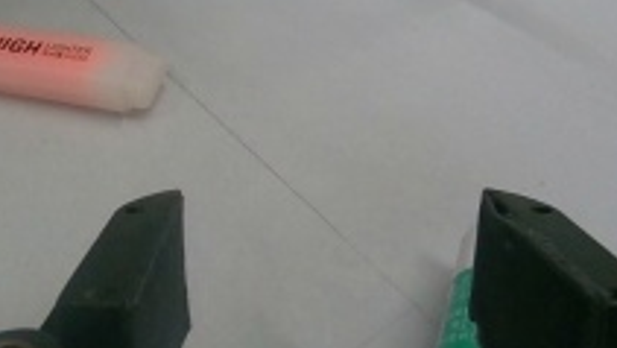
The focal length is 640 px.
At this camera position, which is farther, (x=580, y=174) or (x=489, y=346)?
(x=580, y=174)

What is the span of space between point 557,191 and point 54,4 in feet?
0.64

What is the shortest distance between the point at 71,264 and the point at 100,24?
0.358 feet

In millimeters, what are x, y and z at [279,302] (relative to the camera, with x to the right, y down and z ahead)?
(-8, 33, 162)

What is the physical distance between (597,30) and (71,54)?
191 mm

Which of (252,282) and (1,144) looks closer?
(252,282)

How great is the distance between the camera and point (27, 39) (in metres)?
0.21

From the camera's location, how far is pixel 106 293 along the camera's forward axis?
0.234ft

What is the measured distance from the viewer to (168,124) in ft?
0.67

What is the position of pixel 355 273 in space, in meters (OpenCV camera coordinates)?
(0.012, 0.027, 0.169)

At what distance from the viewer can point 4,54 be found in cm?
20.5

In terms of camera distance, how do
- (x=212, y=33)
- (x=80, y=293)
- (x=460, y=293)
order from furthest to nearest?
(x=212, y=33) > (x=460, y=293) > (x=80, y=293)

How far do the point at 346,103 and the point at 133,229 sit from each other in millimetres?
134

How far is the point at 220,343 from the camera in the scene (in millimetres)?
153

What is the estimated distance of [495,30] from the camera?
0.800ft

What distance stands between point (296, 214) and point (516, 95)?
9.1 cm

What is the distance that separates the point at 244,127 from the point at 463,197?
71 mm

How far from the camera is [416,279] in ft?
0.55

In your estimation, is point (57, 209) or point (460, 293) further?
point (57, 209)

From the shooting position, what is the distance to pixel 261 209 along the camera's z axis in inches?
7.16

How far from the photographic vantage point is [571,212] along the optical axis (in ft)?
0.61

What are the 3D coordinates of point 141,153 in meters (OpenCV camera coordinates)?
(-0.052, -0.006, 0.194)

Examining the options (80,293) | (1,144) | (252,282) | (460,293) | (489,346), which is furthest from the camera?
(1,144)
